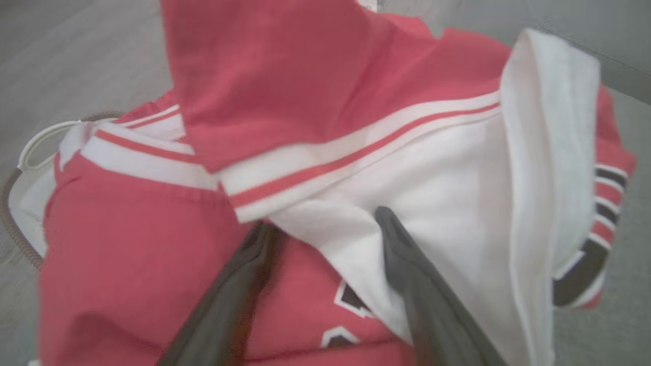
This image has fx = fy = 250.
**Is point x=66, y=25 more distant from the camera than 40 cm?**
Yes

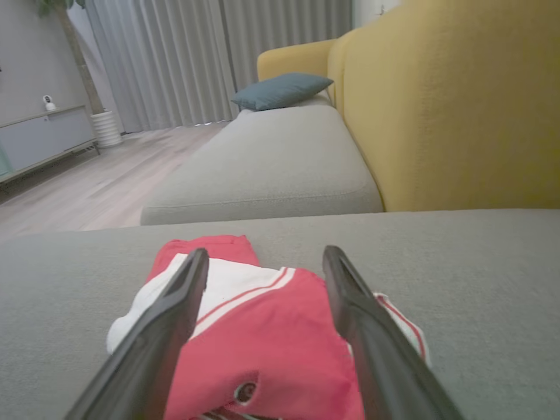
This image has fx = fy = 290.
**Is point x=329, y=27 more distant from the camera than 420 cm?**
No

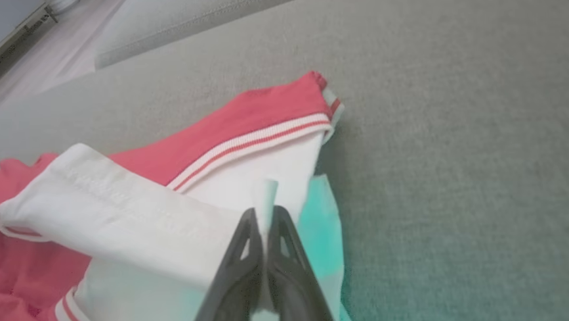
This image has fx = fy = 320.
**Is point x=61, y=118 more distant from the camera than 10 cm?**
Yes

